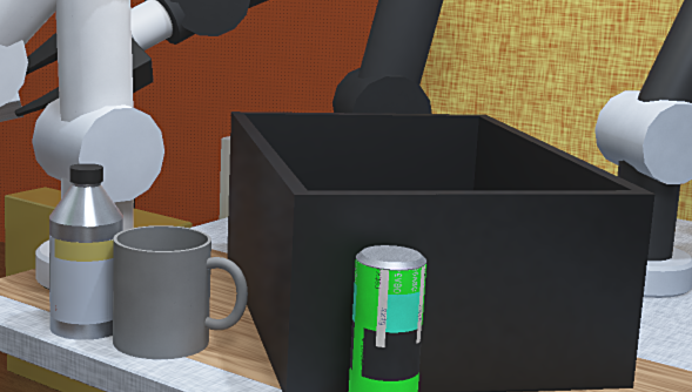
How far away from the viewer does the can at pixel 385,337 sit? [cm] Leave out the unit. 81.4
How much greater is the camera distance to the spot at 579,147 than to the bottle at pixel 82,257? [cm] Leave out the unit. 65.5
What is the distance between the camera and the mug at pixel 167,291? [cm] Leave out the unit. 93.6
